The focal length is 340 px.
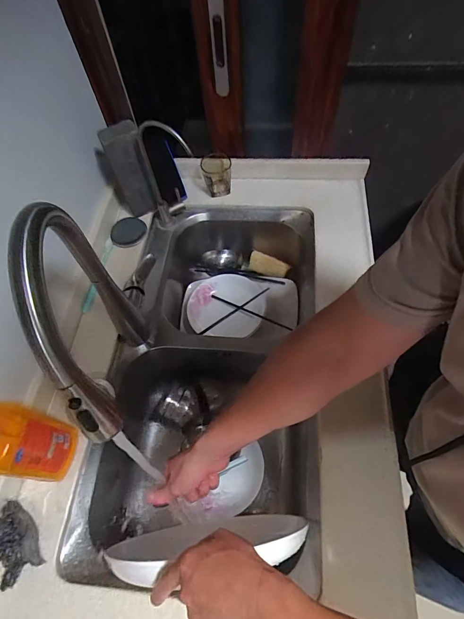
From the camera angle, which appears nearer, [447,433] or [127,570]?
[447,433]

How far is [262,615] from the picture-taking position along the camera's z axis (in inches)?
11.94

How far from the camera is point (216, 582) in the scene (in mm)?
334

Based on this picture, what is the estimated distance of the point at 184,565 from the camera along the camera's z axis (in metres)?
0.355

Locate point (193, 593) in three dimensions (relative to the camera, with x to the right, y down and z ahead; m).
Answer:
(-0.038, 0.279, 0.338)

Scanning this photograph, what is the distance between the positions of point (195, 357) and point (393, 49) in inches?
27.68

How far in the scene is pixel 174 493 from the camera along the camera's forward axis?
0.503 meters

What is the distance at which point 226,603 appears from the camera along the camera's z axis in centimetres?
32.4

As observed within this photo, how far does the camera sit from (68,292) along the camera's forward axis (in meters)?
0.683

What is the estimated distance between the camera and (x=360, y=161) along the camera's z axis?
31.71 inches

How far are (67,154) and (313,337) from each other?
3.702 ft

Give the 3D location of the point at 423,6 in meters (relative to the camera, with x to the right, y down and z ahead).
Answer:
(0.330, -0.521, 0.593)

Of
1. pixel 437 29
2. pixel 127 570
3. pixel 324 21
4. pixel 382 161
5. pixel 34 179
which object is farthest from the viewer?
pixel 34 179

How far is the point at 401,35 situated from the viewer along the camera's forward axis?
0.613 metres

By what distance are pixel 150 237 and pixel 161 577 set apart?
2.192 feet

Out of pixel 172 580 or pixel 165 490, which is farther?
pixel 165 490

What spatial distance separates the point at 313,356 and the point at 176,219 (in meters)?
0.590

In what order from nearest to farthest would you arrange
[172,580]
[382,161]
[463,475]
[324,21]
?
[463,475] < [172,580] < [324,21] < [382,161]

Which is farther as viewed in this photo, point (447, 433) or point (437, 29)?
point (437, 29)

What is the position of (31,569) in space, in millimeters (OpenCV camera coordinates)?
(-293, 381, 505)

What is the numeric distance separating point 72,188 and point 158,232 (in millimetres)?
647

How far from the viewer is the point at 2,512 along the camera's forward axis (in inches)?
20.48

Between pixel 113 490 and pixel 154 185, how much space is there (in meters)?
0.638
